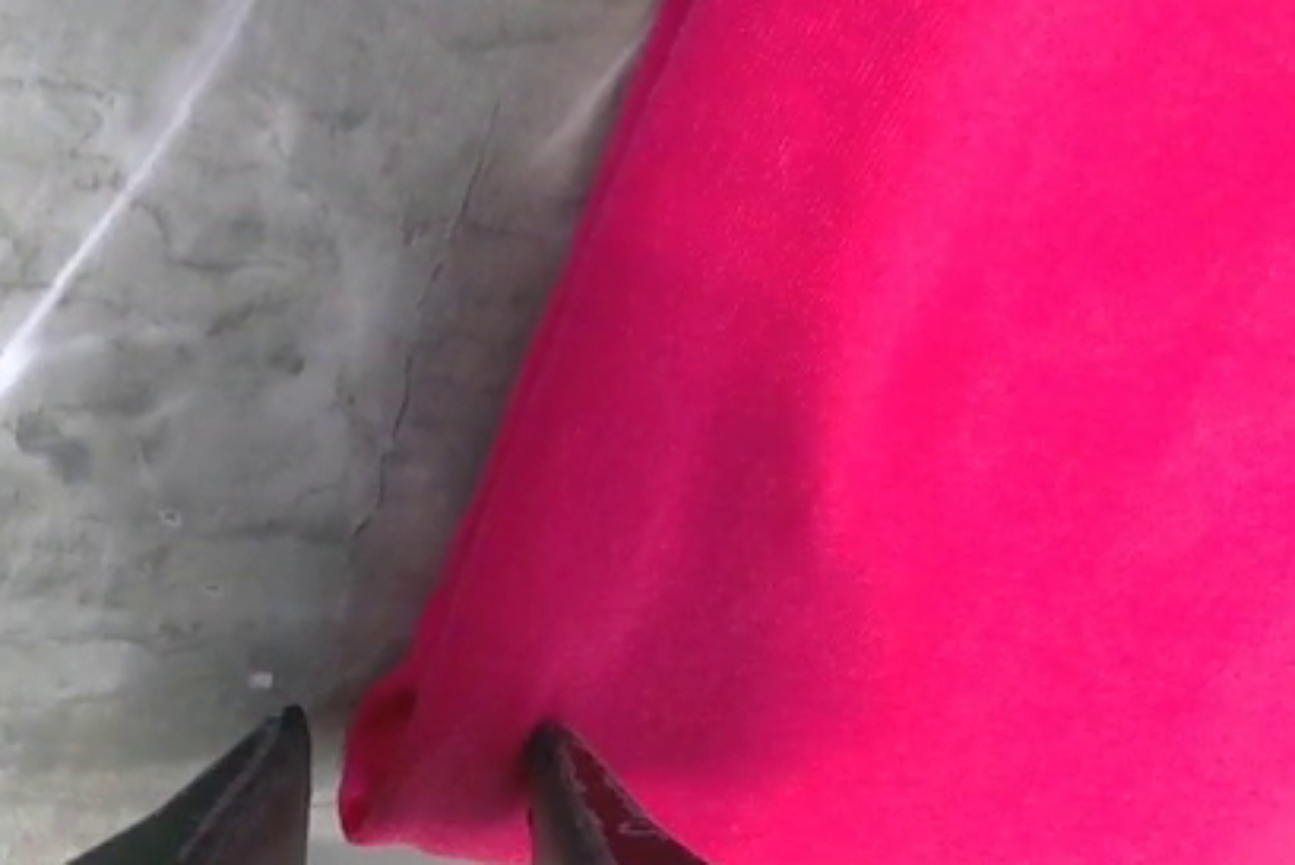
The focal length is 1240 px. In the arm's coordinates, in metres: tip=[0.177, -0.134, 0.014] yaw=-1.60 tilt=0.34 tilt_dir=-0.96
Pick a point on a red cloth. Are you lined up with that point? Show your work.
Red cloth: pixel (983, 511)
Where the gripper would land: (417, 747)
Error right in the picture ≈ 0.067 m
Error up in the picture ≈ 0.025 m
Picture right, in the arm's axes = (cos(yaw), sin(yaw)) = (cos(-1.60), sin(-1.60)) = (-0.029, -1.000)
Picture up, in the arm's axes = (-sin(yaw), cos(yaw)) = (1.000, -0.029)
Move = error right · picture right + error up · picture up = 0.067 · (-0.029, -1.000) + 0.025 · (1.000, -0.029) = (0.023, -0.068) m
New position = tip + move = (0.177, -0.134) + (0.023, -0.068) = (0.200, -0.202) m
Distance to move = √(0.023² + (-0.068)²) = 0.072 m
Lined up (within 0.02 m)? 0.072 ≥ 0.02, so no
